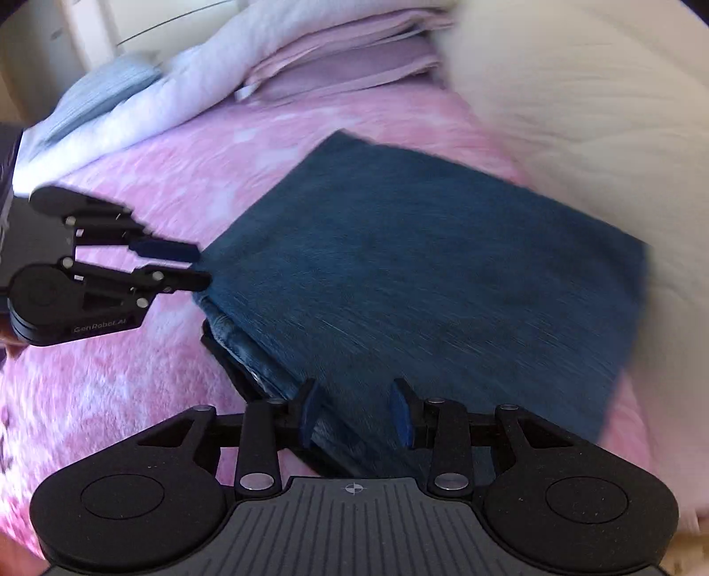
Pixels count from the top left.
Question: Which is nearer in depth, the spot at 206,429 or the spot at 217,137?
Answer: spot at 206,429

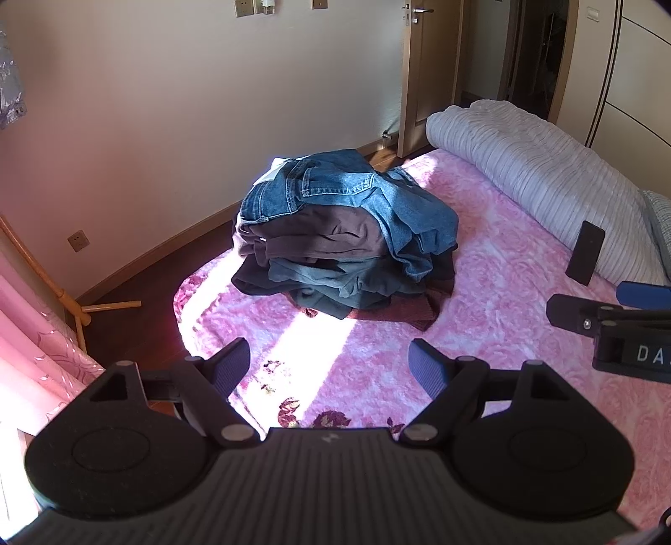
Question: Which is nearer in depth, the spot at 217,116 or the spot at 548,161?
Answer: spot at 548,161

